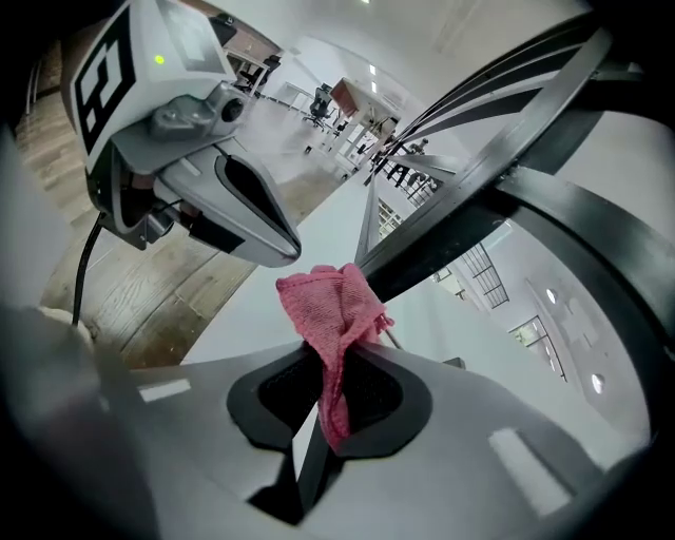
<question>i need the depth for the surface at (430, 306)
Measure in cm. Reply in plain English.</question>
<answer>The surface at (430, 306) sits 153.5 cm from the camera.</answer>
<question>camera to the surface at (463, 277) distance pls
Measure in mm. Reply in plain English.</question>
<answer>The depth of the surface at (463, 277) is 4075 mm.</answer>
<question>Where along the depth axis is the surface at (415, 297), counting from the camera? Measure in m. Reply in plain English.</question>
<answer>The depth of the surface at (415, 297) is 1.801 m.</answer>
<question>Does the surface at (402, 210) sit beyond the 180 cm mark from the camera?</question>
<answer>yes</answer>
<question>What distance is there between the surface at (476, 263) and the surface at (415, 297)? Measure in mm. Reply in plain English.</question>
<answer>From the surface at (476, 263) to the surface at (415, 297) it is 4046 mm.</answer>
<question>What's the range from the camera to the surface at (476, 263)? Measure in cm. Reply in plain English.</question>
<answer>The distance between the lens and the surface at (476, 263) is 398.8 cm.</answer>
